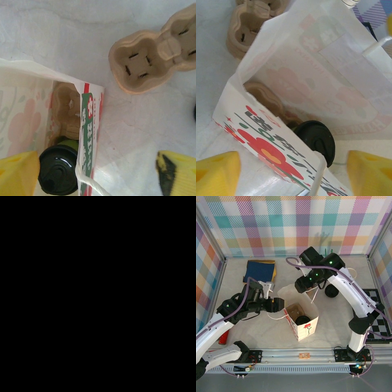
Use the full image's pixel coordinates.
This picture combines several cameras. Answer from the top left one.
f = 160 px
Question: Relative to the gripper's current aim, how far over and up or down is the takeout coffee seen at (58, 169)?
Answer: 6.2 centimeters left; 15.3 centimeters down

Question: Which side would I find the brown cup carrier seen at (66, 110) on relative to my fingers, left or right?
Answer: left

Question: how far till the fingertips are even with the takeout coffee seen at (58, 169)
Answer: around 12.0 centimeters

Question: Estimate depth: the brown cup carrier seen at (66, 110).
Answer: around 36.8 centimeters

